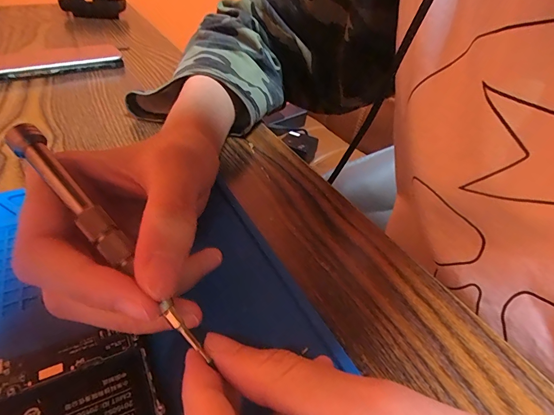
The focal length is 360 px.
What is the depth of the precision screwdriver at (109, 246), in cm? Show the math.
Edge pixels: (11, 128), (214, 365)
Real size across the line of sight ≈ 10.5 cm
Size in pixels = √((214 − 11)² + (365 − 128)²) = 312 px
Depth = focal length × real size ÷ size in pixels = 360 × 10.5 ÷ 312 = 12.1 cm
